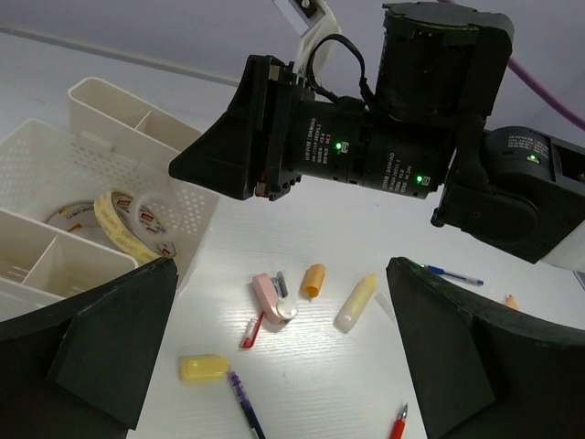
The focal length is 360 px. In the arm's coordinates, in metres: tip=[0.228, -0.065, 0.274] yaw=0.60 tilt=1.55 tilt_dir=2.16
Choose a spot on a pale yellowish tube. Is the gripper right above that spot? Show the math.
Pale yellowish tube: pixel (362, 293)
Spot straight below the gripper: (190, 399)
Offset right in the image: about 0.204 m
Offset up in the image: about 0.145 m
Image right, in the arm's axes = (cos(yaw), sin(yaw)) = (cos(0.60), sin(0.60)) = (0.825, 0.565)
Image up, in the arm's axes = (-sin(yaw), cos(yaw)) = (-0.565, 0.825)
Move = offset right * image right + offset up * image up = 0.204 * (0.825, 0.565) + 0.145 * (-0.565, 0.825) = (0.086, 0.235) m
New position = tip + move = (0.228, -0.065) + (0.086, 0.235) = (0.314, 0.170) m
Distance to move = sqrt(0.086^2 + 0.235^2) = 0.250 m
Lined up (within 0.02 m)? 0.250 >= 0.02, so no
